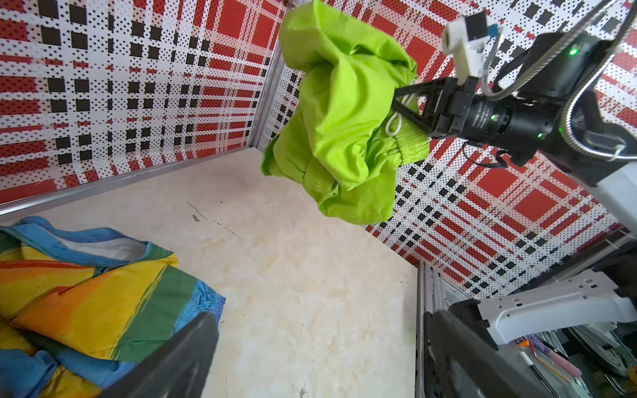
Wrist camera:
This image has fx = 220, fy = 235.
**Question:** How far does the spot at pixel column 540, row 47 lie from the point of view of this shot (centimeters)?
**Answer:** 26.1 cm

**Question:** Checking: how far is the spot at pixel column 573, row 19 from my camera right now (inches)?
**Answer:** 18.2 in

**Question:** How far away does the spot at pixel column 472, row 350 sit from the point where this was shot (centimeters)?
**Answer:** 7.0 cm

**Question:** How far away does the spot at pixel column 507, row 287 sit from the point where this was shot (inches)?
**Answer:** 27.7 in

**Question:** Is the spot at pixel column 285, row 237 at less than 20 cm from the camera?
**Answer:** no

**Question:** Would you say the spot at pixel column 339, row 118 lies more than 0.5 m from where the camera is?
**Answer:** no

